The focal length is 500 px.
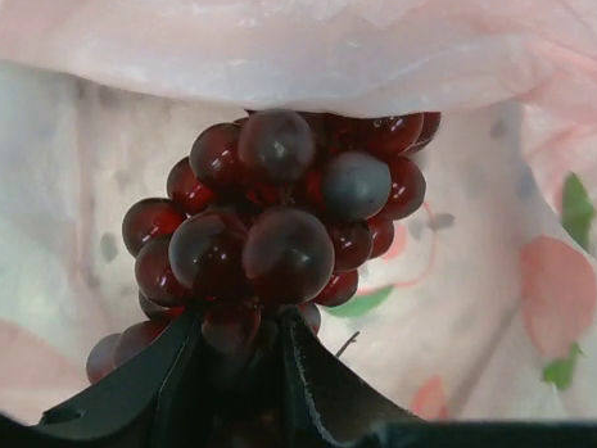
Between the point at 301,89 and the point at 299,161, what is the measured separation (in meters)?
0.023

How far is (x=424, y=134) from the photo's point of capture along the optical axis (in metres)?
0.171

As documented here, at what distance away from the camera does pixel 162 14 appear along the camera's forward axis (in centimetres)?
14.3

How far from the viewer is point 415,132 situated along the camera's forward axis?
16.3cm

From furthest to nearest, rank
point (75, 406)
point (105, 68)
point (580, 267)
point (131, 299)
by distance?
point (580, 267) → point (131, 299) → point (105, 68) → point (75, 406)

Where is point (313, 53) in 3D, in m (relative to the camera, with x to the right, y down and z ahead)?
(0.004, -0.050, 0.147)

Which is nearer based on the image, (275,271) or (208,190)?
(275,271)

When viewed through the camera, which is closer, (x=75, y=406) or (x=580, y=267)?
(x=75, y=406)

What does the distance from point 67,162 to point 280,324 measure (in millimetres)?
154

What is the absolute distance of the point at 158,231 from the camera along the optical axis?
0.480 ft

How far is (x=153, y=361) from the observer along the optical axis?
0.094m

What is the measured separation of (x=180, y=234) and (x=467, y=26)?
0.106 meters

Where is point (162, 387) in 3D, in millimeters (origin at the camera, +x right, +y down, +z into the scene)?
(-23, 27, 83)

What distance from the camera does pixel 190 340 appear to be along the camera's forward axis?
108 mm

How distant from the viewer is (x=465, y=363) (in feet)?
0.867

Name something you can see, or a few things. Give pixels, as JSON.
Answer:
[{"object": "grapes", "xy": [277, 209]}]

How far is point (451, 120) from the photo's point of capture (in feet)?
0.797

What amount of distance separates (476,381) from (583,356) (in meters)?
0.059
